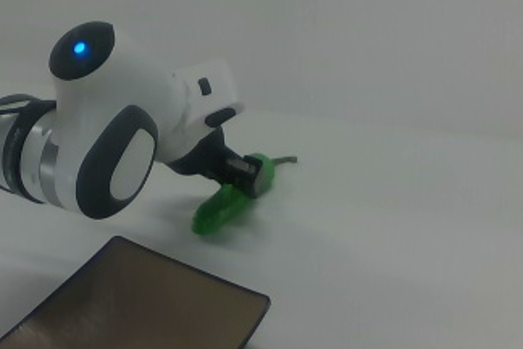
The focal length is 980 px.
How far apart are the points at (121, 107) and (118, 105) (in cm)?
0.4
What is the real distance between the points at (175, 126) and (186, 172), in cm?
9.6
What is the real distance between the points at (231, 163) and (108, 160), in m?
0.22
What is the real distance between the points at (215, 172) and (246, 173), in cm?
3.9
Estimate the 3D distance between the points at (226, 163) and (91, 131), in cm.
23.0
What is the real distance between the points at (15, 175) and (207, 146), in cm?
21.6
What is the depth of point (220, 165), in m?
1.07
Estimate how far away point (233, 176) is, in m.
1.11
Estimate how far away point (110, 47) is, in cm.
88.8
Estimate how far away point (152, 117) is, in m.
0.94
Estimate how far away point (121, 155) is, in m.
0.90
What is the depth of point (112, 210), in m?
0.92
